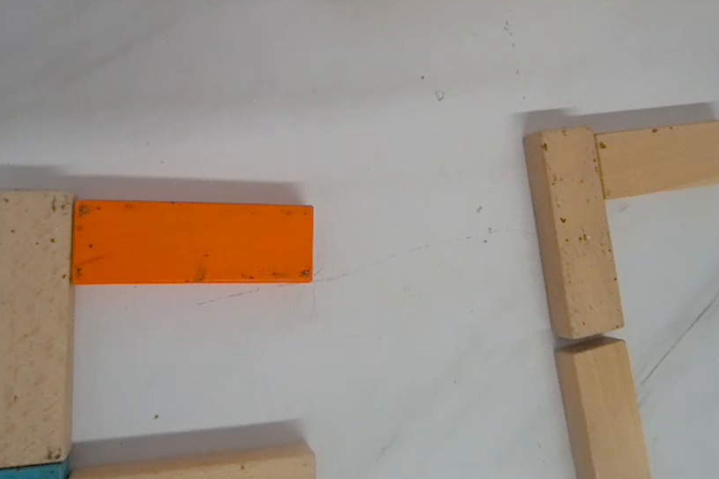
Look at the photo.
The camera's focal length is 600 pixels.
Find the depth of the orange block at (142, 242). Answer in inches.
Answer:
8.7 in
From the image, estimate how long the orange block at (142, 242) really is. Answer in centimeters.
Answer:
8.8 cm
